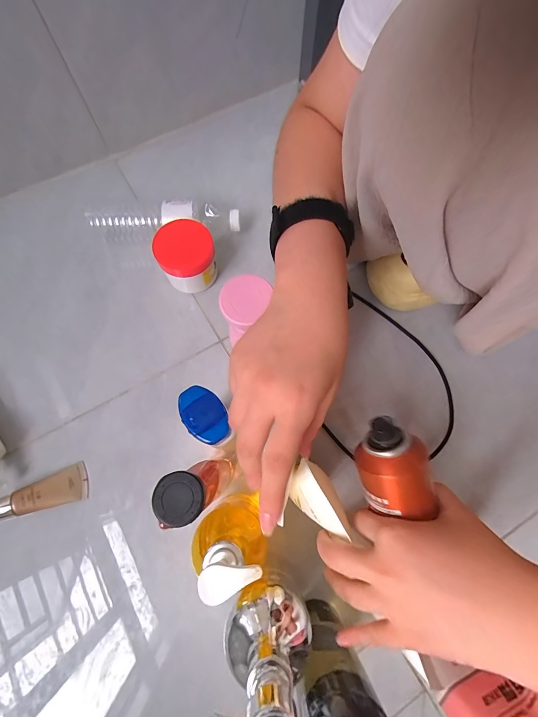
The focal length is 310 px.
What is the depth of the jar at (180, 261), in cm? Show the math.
Edges: (185, 219), (185, 293)
Actual size ≈ 10.8 cm
Size in the image = 293 − 219 = 74 px
Depth = focal length × actual size / size in the image = 310 × 10.8 / 74 = 45.2 cm
